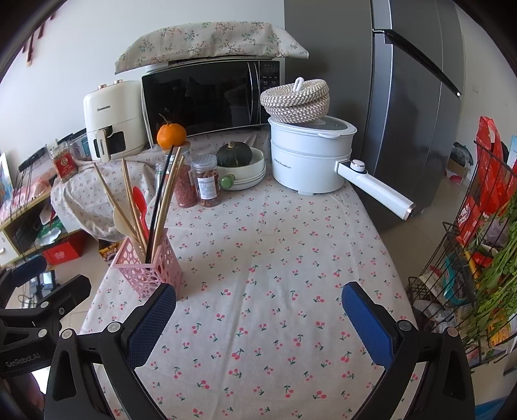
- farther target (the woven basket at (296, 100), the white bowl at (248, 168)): white bowl
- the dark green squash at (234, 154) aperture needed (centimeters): 9.6
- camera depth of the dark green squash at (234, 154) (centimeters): 48.7
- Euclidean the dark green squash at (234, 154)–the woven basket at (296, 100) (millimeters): 211
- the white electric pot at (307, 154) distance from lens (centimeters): 42.4
